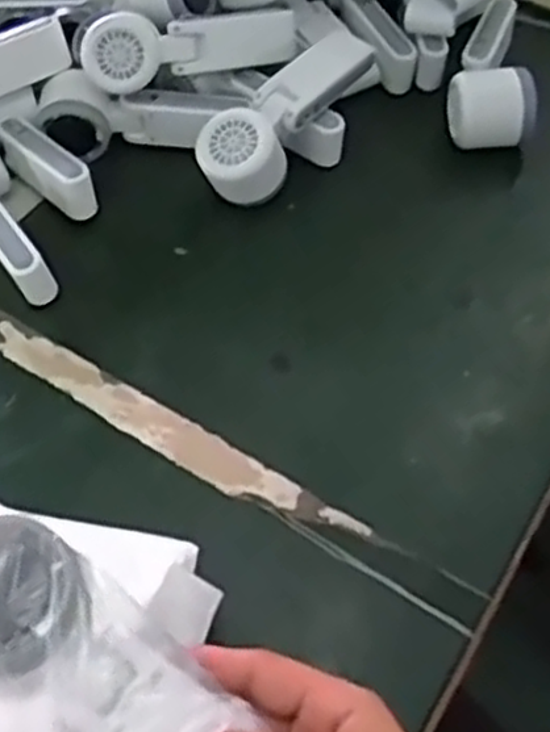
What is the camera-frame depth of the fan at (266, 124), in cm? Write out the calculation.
Edges: (349, 31), (224, 201)
Real size across the line of sight ≈ 15.8 cm
Size in the image = √((349 − 224)² + (201 − 31)²) = 211 px
Focal length ≈ 910 px
Depth = focal length × real size / size in the image = 910 × 15.8 / 211 = 68.1 cm
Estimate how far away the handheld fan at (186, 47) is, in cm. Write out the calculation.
Edges: (77, 55), (296, 51)
Real size across the line of sight ≈ 16.9 cm
Size in the image = √((296 − 77)² + (55 − 51)²) = 219 px
Depth = focal length × real size / size in the image = 910 × 16.9 / 219 = 70.2 cm
